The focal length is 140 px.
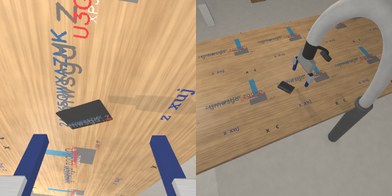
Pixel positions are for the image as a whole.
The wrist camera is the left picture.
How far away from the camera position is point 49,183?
57.1 centimetres

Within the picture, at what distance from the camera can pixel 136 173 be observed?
0.43 meters

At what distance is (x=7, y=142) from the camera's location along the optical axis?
0.34 m

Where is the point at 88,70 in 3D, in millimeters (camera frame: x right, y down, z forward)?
(-12, -35, 184)

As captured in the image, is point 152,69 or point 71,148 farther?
point 71,148

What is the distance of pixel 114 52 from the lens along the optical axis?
0.540 feet

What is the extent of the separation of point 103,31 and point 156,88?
104 mm

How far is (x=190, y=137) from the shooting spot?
27.3 cm

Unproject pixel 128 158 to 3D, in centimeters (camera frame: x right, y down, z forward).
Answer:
(7.4, 15.1, 35.8)

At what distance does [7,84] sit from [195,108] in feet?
0.92

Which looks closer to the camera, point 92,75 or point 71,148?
point 92,75

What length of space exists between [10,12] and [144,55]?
0.14 meters

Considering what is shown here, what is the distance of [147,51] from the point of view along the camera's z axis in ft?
0.53

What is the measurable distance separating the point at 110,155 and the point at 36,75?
259 millimetres

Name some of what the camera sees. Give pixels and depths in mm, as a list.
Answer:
- card (85, 115): 247 mm

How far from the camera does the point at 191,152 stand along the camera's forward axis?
31.2 centimetres

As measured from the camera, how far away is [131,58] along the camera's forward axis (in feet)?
0.55
